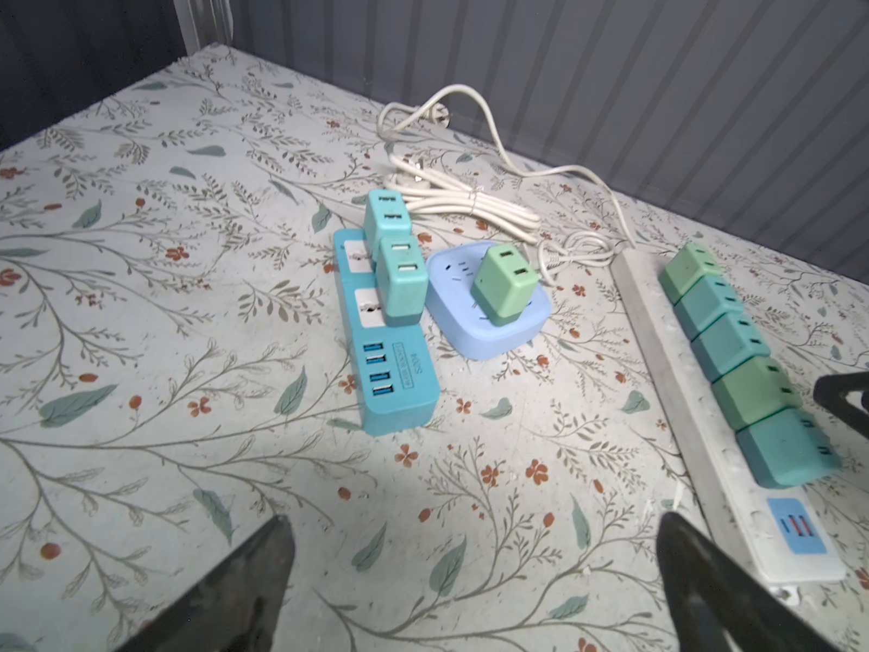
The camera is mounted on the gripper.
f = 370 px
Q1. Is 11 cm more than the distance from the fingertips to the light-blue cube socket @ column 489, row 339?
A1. No.

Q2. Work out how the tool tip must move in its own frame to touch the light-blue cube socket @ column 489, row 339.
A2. Right 1.4 cm, down 4.8 cm, forward 18.7 cm.

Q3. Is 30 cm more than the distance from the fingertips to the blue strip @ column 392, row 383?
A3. Yes.

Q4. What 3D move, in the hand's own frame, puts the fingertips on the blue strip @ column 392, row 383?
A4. Left 5.0 cm, down 5.0 cm, forward 13.5 cm.

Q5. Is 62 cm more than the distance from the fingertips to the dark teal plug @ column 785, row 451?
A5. Yes.

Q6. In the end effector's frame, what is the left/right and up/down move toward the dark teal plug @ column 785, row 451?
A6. Right 22.1 cm, down 10.1 cm.

